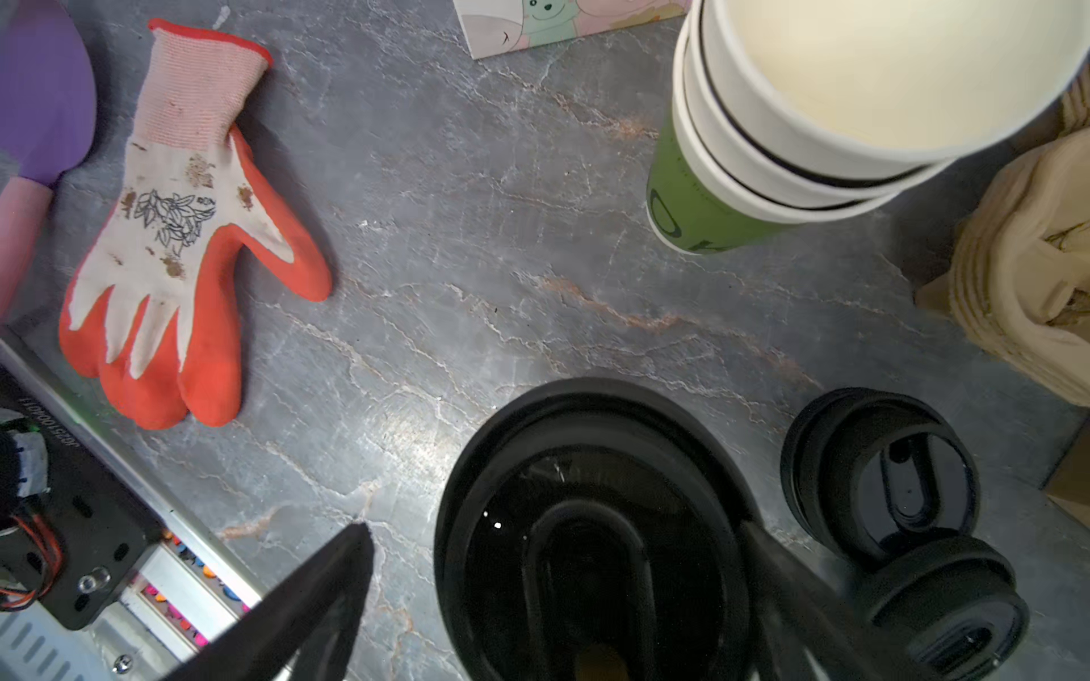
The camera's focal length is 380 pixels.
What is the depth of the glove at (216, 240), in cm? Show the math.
Actual size ≈ 12.9 cm
Opposite edges: (113, 209), (331, 276)
Apparent size = √((331 - 113)² + (276 - 209)²) = 228 px
Depth = focal length × actual size / apparent size = 380 × 12.9 / 228 = 21.5 cm
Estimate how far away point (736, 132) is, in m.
0.105
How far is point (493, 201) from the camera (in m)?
0.235
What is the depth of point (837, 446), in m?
0.196
